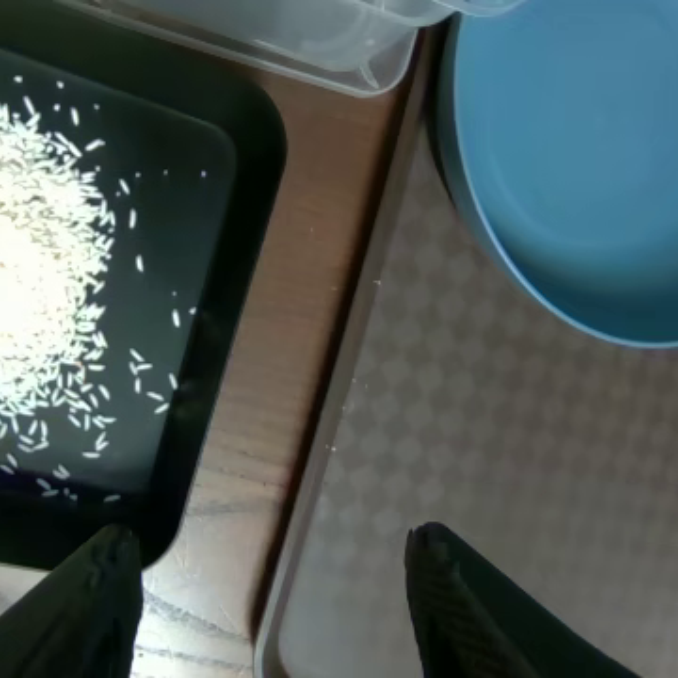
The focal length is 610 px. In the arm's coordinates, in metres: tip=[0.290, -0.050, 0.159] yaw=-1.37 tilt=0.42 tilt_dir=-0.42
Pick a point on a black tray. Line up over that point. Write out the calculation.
Black tray: at (185, 121)
Where the gripper would land: (163, 374)
Gap right in the picture ≈ 0.008 m
Gap up in the picture ≈ 0.101 m
Picture right, in the arm's axes = (cos(yaw), sin(yaw)) = (cos(-1.37), sin(-1.37)) = (0.199, -0.980)
Picture up, in the arm's axes = (-sin(yaw), cos(yaw)) = (0.980, 0.199)
Move = gap right × picture right + gap up × picture up = 0.008 × (0.199, -0.980) + 0.101 × (0.980, 0.199) = (0.101, 0.012) m
Target = tip + move = (0.290, -0.050) + (0.101, 0.012) = (0.391, -0.038) m
Length of the move = √(0.101² + 0.012²) = 0.102 m
Lined up to begin with (within 0.02 m)? 0.102 ≥ 0.02, so no
